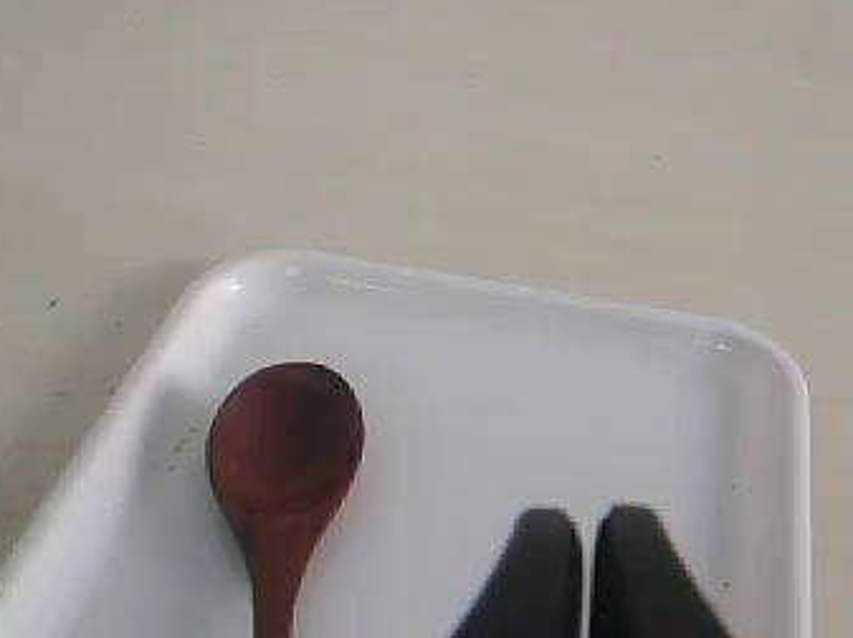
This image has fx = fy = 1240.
1. Say how far the tool tip is from the tray seen at (x=661, y=403).
26.9 centimeters.
2. Fingertips to the wooden spoon seen at (x=274, y=543): how far?
The fingertips are 21.9 centimeters from the wooden spoon seen at (x=274, y=543).
